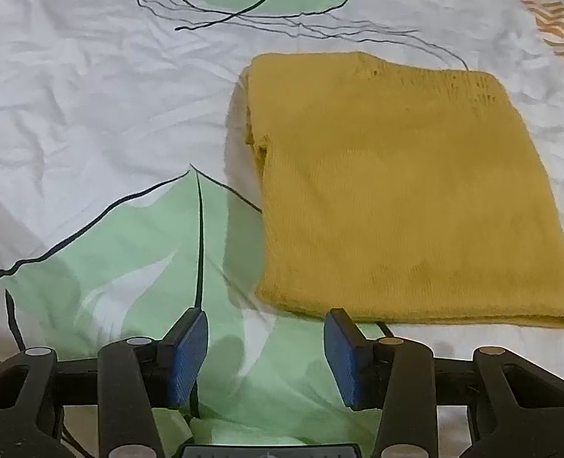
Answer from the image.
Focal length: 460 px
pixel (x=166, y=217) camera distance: 25.1 centimeters
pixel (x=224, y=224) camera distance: 25.1 centimeters
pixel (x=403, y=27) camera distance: 43.5 centimeters
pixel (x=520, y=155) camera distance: 27.3 centimeters
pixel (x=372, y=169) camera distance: 24.8 centimeters
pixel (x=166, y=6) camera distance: 43.2 centimeters
